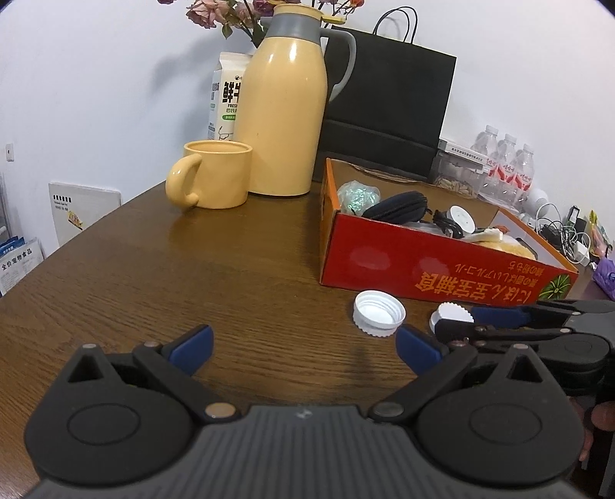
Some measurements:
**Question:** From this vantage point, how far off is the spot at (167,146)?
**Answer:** 26.0 inches

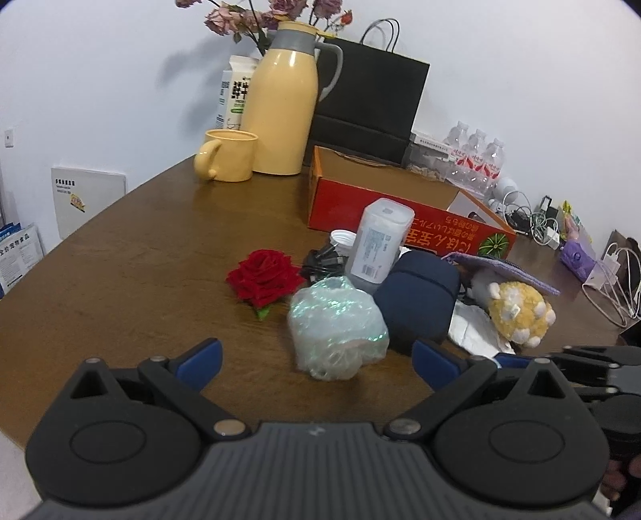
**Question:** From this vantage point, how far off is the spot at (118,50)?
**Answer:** 23.0 inches

